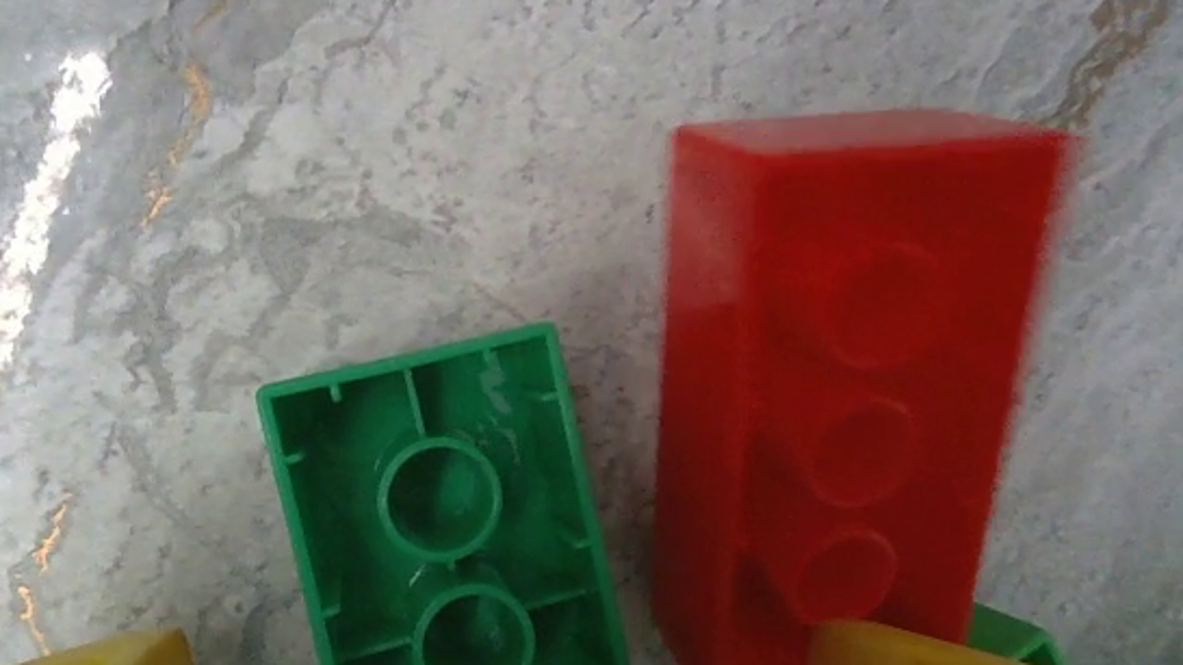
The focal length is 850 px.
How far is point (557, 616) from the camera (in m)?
0.097
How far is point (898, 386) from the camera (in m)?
0.088
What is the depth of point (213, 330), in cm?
10.7
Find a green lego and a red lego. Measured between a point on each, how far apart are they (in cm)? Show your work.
Green lego: pixel (434, 486), depth ≈ 9.7 cm
Red lego: pixel (852, 252), depth ≈ 8.4 cm
Offset in the image plane ≈ 5.0 cm
Depth offset = 9.7 - 8.4 = 1.3 cm
Total distance = √(offset in the image plane² + depth offset²) = √(5.0² + 1.3²) = 5.2 cm
